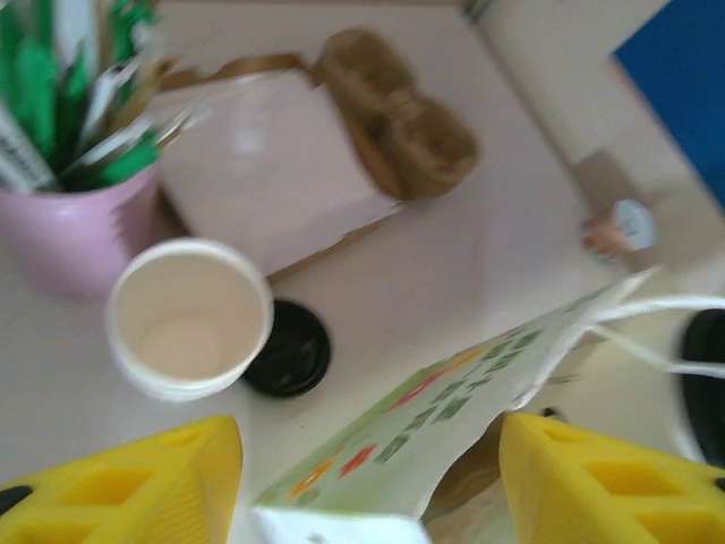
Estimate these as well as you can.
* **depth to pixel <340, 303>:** 0.457 m.
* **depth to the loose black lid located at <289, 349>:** 0.407 m.
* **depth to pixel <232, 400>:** 0.379 m.
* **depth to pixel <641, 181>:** 0.686 m.
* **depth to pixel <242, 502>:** 0.352 m.
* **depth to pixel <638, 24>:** 0.627 m.
